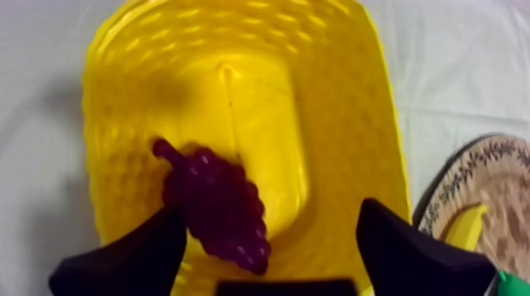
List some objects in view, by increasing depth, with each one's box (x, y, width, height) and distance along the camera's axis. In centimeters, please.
1. yellow plastic basket: [84, 0, 326, 295], 28.7 cm
2. patterned plate: [418, 135, 112, 146], 30.7 cm

